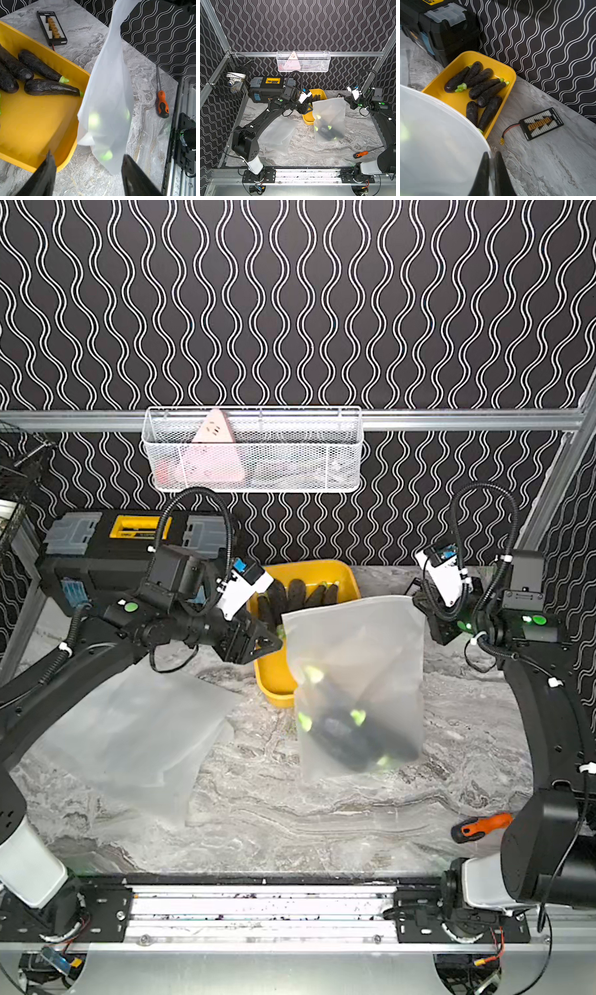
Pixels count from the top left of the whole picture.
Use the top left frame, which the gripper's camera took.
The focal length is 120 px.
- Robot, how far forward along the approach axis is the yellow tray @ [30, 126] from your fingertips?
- Roughly 17.6 cm ahead of the tips.
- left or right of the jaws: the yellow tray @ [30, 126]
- Left, I think.
